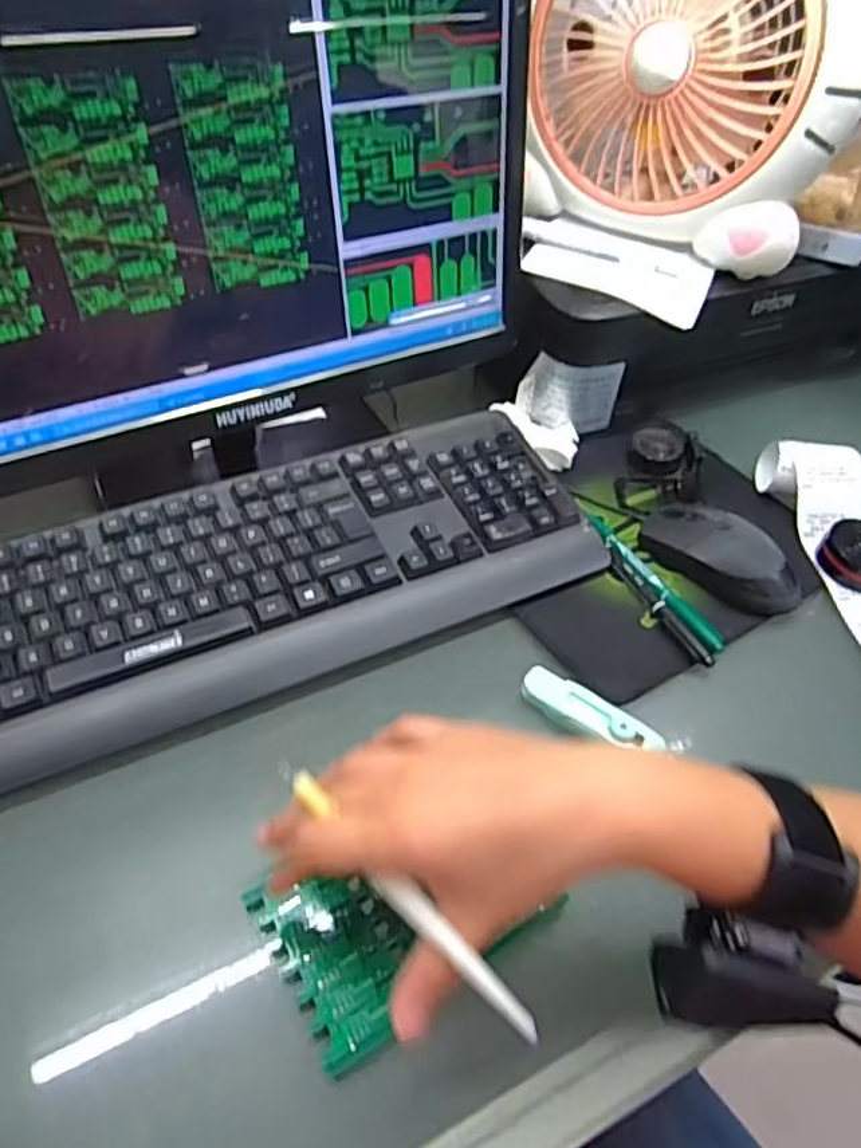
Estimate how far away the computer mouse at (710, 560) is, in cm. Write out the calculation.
Edge pixels: (647, 514), (799, 604)
Actual size across the view ≈ 12.2 cm
Size in pixels = sqrt((799 - 647)^2 + (604 - 514)^2) = 177 px
Focal length ≈ 750 px
Distance = focal length * actual size / size in pixels = 750 * 12.2 / 177 = 51.7 cm
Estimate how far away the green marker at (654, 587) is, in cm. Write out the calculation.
Edge pixels: (588, 517), (724, 649)
Actual size across the view ≈ 13.0 cm
Size in pixels = sqrt((724 - 588)^2 + (649 - 517)^2) = 190 px
Distance = focal length * actual size / size in pixels = 750 * 13.0 / 190 = 51.3 cm
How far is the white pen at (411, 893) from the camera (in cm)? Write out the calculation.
Edge pixels: (293, 780), (537, 1036)
Actual size across the view ≈ 14.3 cm
Size in pixels = sqrt((537 - 293)^2 + (1036 - 780)^2) = 354 px
Distance = focal length * actual size / size in pixels = 750 * 14.3 / 354 = 30.3 cm
